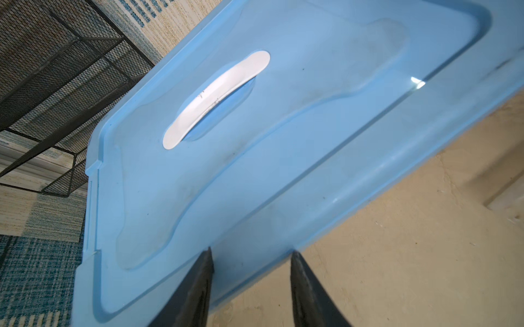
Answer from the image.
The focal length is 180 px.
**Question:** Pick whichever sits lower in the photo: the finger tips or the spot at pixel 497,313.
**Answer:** the spot at pixel 497,313

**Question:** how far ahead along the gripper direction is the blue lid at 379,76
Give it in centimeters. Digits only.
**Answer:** 5.2

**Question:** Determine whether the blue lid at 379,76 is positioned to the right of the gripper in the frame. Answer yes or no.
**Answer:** yes

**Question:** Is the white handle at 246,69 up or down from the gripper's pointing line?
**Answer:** up

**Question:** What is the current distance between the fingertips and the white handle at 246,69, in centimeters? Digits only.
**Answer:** 14.2

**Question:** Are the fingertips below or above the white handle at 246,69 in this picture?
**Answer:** below

